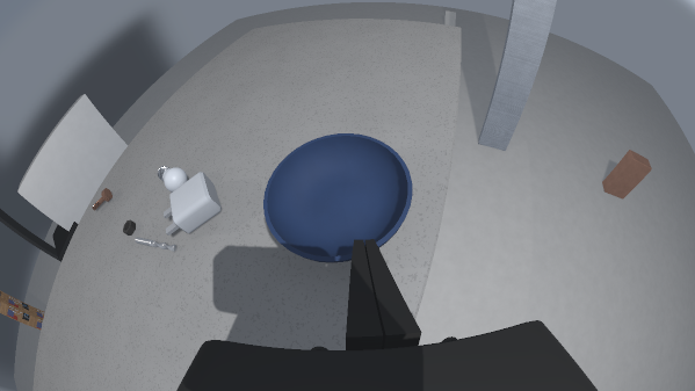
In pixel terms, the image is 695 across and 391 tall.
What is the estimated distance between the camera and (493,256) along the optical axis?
3.361ft

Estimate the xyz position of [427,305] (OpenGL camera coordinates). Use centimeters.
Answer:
(34.6, -47.8, -96.8)

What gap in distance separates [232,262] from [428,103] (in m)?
0.24

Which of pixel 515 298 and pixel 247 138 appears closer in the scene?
pixel 247 138

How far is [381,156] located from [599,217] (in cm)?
173.9

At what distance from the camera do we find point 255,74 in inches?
13.49

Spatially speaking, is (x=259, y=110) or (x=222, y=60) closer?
(x=259, y=110)

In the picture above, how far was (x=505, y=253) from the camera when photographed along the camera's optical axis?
1020 mm

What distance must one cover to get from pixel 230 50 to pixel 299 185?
462 mm

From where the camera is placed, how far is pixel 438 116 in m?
0.23

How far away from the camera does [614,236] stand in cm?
88.6

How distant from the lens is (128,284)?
176mm

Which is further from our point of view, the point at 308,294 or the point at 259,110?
the point at 259,110

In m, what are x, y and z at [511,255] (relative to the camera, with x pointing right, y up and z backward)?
(0.797, -0.295, -1.008)

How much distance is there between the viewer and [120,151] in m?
1.36

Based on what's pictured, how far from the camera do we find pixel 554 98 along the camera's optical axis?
5.170 feet

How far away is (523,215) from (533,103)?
3.719ft
